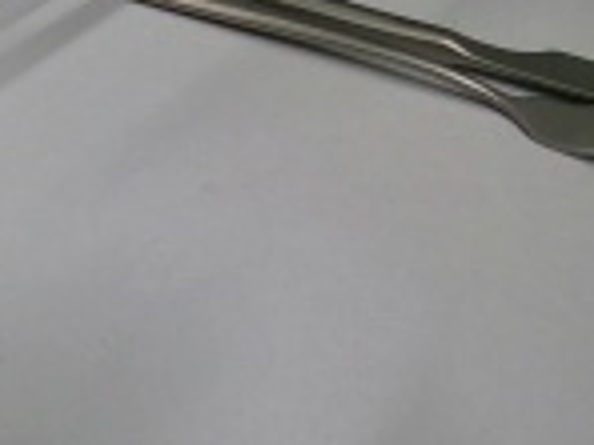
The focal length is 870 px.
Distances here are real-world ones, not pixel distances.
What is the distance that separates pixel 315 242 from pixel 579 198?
7.6 cm

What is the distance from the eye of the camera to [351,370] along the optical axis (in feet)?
0.578

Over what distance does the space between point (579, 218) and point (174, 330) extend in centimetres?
11.0

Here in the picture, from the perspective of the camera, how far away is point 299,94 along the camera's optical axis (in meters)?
0.239

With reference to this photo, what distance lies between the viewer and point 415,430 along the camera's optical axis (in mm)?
170

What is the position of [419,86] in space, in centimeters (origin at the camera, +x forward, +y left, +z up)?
(25.4, -3.4, 3.8)

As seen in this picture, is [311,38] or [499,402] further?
[311,38]

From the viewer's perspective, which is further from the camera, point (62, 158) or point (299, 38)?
point (299, 38)

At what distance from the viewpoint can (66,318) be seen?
169mm

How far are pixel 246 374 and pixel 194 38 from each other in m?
0.115

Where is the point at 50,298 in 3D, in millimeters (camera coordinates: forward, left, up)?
(172, 50, -15)

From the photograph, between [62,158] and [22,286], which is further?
[62,158]

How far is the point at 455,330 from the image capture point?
0.190 meters

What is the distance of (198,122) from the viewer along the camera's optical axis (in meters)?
0.222

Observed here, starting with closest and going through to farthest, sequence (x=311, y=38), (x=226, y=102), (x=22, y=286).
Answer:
(x=22, y=286)
(x=226, y=102)
(x=311, y=38)

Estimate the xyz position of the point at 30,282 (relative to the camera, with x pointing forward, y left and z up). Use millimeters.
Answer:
(174, 55, -12)

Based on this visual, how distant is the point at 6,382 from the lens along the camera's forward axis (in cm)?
15.6

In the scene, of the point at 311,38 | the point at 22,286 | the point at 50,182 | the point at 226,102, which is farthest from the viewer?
the point at 311,38

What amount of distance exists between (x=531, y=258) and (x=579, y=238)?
17 millimetres

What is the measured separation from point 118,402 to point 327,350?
0.146 ft

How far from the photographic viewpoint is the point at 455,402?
0.177 meters

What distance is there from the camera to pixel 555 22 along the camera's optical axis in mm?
297

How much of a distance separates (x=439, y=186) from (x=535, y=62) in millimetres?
65
